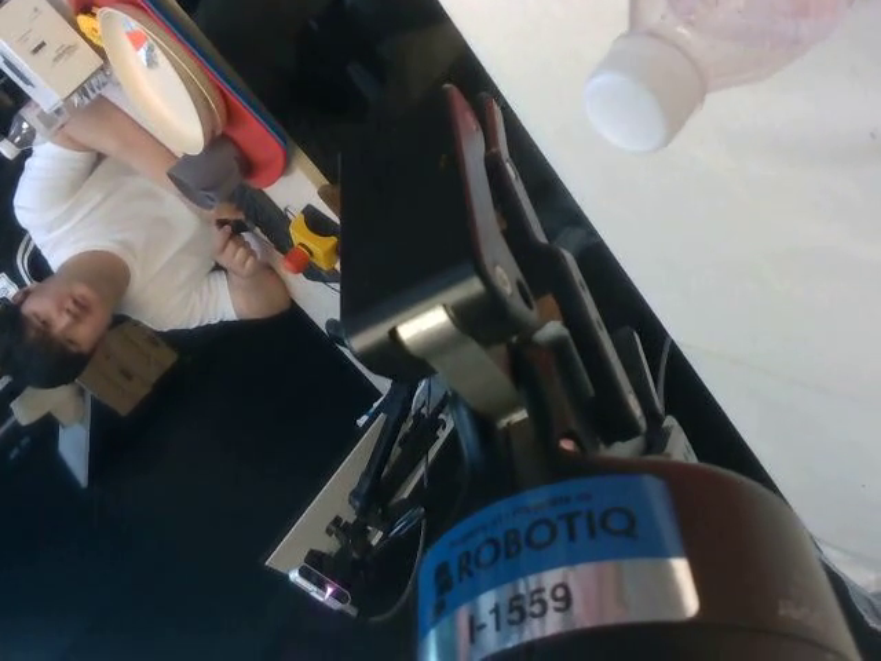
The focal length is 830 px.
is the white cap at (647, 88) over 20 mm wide yes
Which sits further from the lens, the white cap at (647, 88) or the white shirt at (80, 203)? the white shirt
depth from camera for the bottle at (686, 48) 25.8 cm
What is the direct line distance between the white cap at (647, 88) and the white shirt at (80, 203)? 176.1 cm
